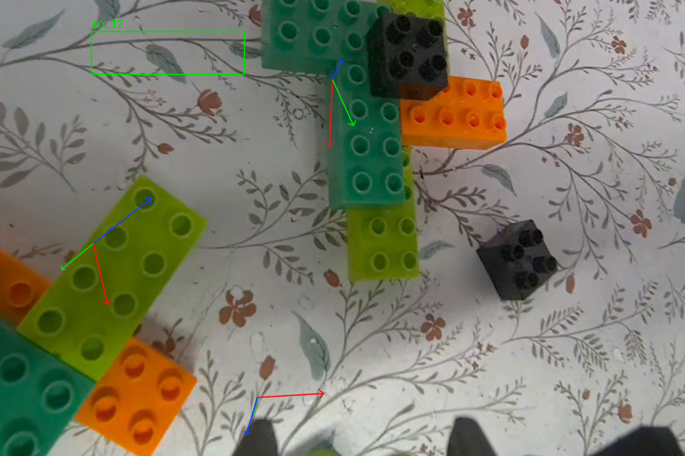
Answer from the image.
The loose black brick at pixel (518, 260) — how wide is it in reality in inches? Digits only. 1.5
